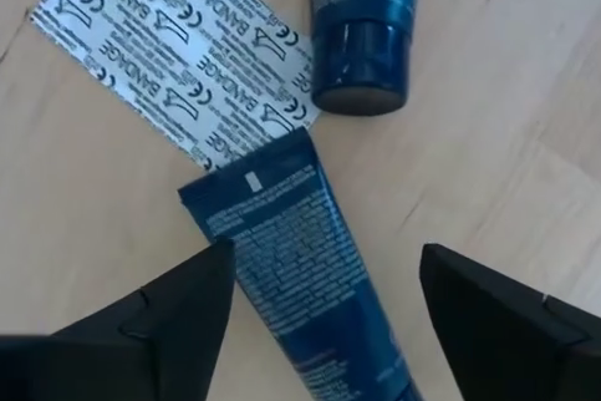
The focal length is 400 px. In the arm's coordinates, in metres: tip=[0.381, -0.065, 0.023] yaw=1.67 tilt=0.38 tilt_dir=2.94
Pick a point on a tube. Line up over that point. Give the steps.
Tube: pixel (263, 203)
Going straight down, the gripper lands at: (319, 252)
Gap right in the picture ≈ -0.017 m
Gap up in the picture ≈ 0.015 m
Picture right, in the arm's axes = (cos(yaw), sin(yaw)) = (cos(1.67), sin(1.67)) = (-0.099, 0.995)
Picture up, in the arm's axes = (-sin(yaw), cos(yaw)) = (-0.995, -0.099)
Move = gap right × picture right + gap up × picture up = -0.017 × (-0.099, 0.995) + 0.015 × (-0.995, -0.099) = (-0.013, -0.018) m
Target = tip + move = (0.381, -0.065) + (-0.013, -0.018) = (0.368, -0.083) m
Distance to move = √((-0.013)² + (-0.018)²) = 0.022 m
Already lined up (within 0.02 m)? 0.022 ≥ 0.02, so no
